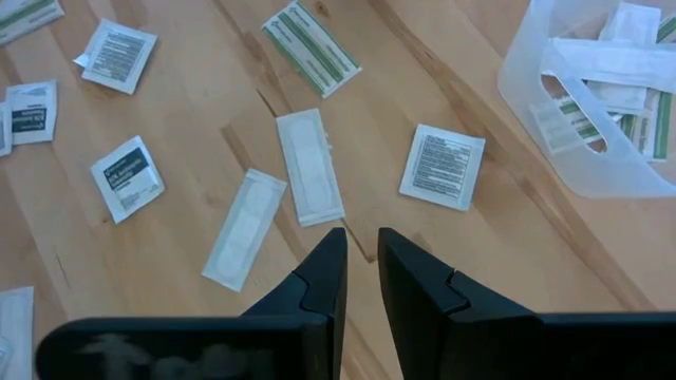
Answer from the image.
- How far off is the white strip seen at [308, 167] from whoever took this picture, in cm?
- 26.6 centimeters
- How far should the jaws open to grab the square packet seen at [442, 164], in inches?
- 2.1 inches
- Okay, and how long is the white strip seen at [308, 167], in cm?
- 9.0 centimeters
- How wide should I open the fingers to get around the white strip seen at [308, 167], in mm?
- 35 millimeters
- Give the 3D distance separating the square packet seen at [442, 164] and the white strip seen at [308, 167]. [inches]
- 3.9 inches
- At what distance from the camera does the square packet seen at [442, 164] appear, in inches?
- 10.0 inches
